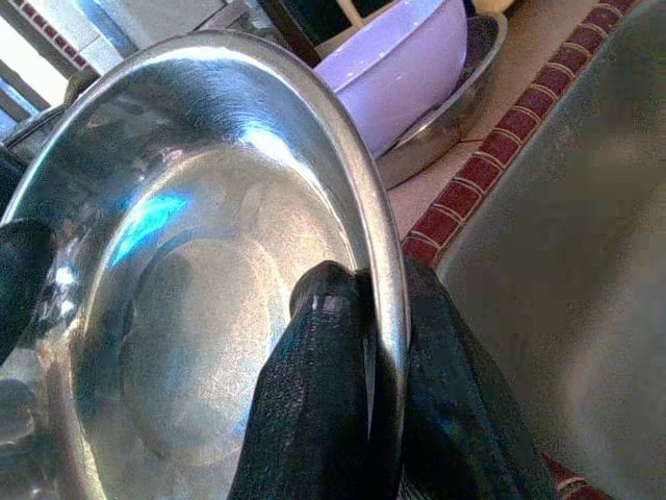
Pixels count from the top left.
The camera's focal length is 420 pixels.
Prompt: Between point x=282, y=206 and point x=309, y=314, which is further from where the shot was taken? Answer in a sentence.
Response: I'd go with point x=282, y=206.

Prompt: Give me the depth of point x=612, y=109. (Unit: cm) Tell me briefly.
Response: Depth: 25.7 centimetres.

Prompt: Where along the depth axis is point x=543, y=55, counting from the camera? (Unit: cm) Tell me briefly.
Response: Looks like 26.1 centimetres.

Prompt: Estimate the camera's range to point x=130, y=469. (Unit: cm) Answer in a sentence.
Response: It's about 13.6 centimetres away.

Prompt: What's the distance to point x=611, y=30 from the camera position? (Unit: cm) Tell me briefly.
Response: Depth: 25.1 centimetres.

